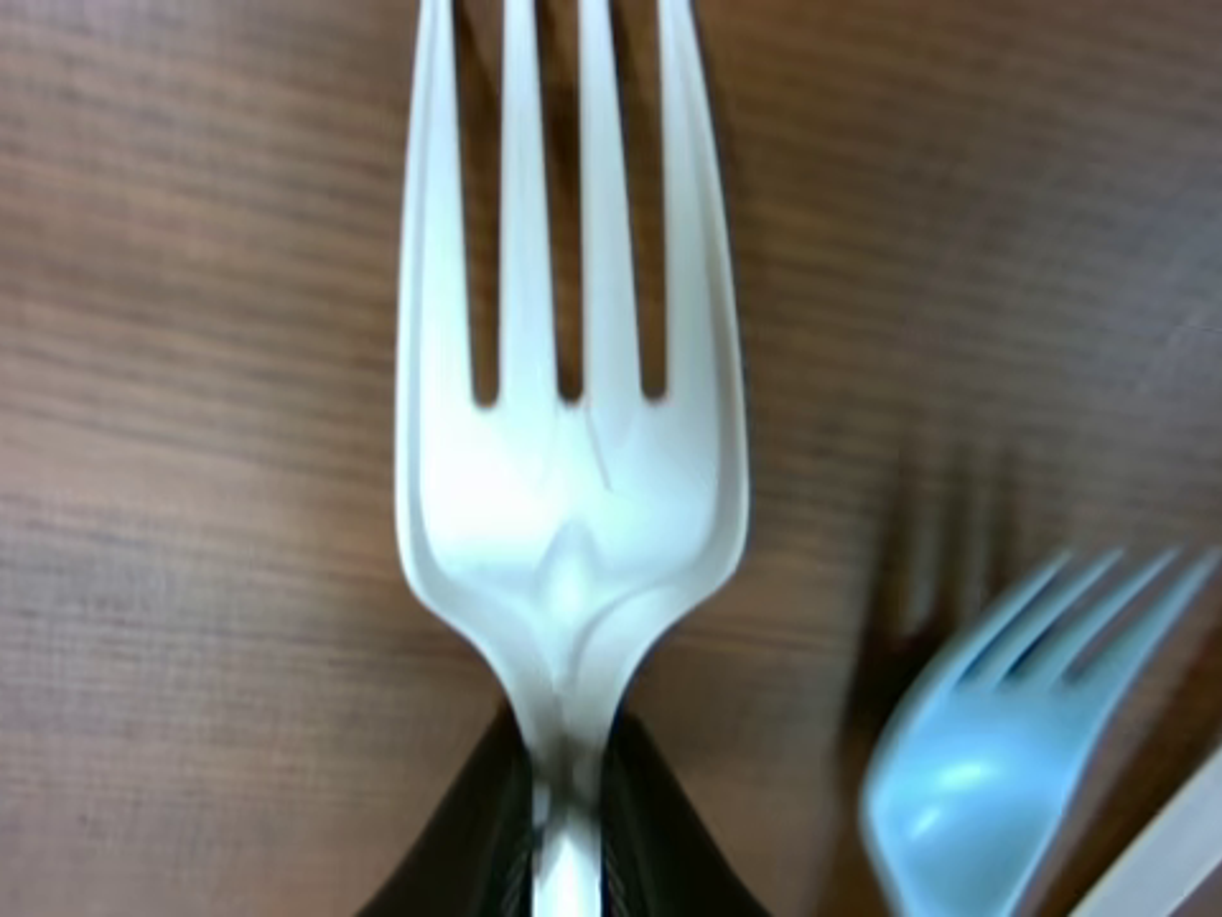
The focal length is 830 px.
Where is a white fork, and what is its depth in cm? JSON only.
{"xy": [568, 500], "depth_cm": 8.1}
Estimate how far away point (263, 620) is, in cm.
8.7
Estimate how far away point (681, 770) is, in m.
0.10
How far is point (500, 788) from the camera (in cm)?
7.3
